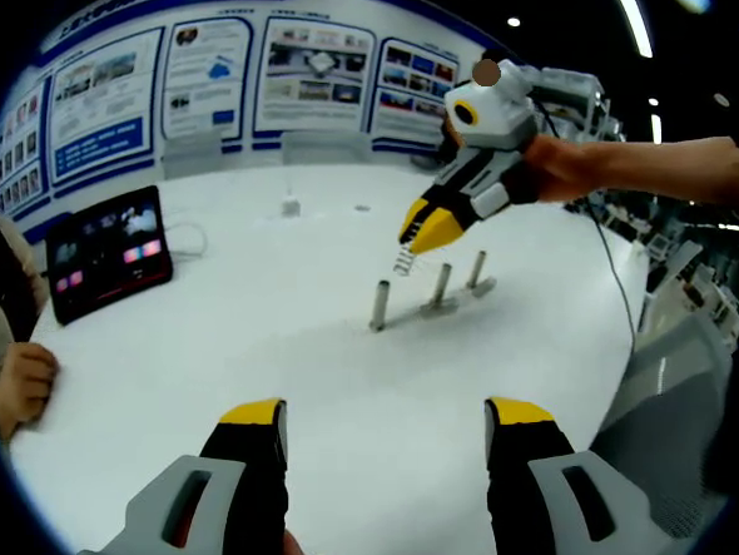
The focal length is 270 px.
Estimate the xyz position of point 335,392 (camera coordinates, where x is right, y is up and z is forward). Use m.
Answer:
(-0.030, -0.097, 0.209)

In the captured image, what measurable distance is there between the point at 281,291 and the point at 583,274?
0.629 m

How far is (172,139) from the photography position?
129.1cm

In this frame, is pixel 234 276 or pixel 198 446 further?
pixel 234 276

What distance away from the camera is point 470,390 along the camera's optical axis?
221mm

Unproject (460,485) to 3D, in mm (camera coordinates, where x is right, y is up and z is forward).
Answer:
(65, -153, 143)

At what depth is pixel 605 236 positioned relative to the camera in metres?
0.942

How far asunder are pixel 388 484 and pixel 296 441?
2.93 inches

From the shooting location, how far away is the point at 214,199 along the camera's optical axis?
579 mm

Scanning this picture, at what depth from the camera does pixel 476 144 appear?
22.3cm

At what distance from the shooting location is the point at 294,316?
28.2 cm

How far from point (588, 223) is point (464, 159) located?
1.382 meters

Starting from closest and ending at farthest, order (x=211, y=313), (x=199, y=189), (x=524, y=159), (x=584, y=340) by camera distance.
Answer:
1. (x=524, y=159)
2. (x=211, y=313)
3. (x=584, y=340)
4. (x=199, y=189)

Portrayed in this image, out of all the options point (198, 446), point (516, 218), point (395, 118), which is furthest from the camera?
point (395, 118)

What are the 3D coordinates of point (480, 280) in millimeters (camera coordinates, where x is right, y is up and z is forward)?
(175, -4, 395)

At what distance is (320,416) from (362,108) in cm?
241.6

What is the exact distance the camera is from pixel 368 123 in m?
2.119

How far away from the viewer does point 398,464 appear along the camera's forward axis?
0.522 ft

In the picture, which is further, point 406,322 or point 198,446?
point 406,322

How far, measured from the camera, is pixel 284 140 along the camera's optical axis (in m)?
0.955

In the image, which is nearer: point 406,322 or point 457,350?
point 457,350

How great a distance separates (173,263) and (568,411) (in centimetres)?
55.1

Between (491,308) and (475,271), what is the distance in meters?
0.059
